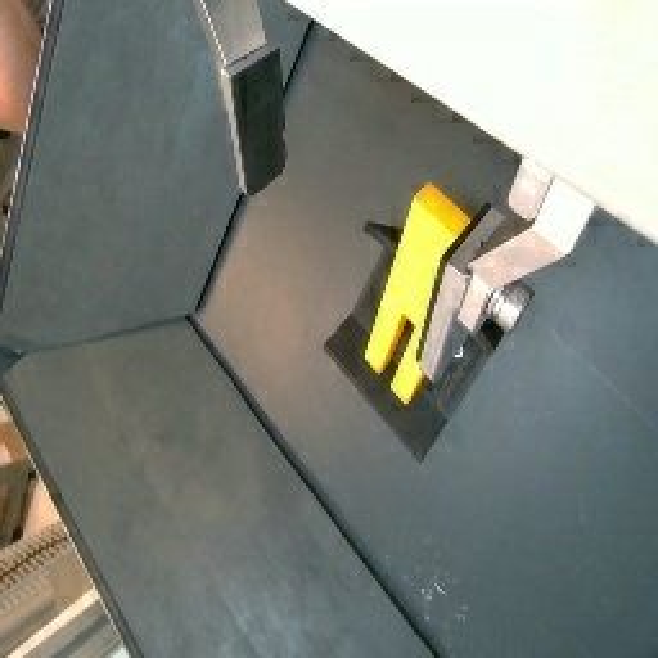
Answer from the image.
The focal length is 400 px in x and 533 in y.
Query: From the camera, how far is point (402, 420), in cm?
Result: about 36.2 centimetres
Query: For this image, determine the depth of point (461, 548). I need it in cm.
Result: about 37.6 centimetres
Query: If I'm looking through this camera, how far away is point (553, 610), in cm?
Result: about 34.2 centimetres
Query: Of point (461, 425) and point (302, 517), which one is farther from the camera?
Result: point (302, 517)
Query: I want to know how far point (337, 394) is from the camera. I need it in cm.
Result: about 42.6 centimetres
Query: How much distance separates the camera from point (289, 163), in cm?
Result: about 43.1 centimetres
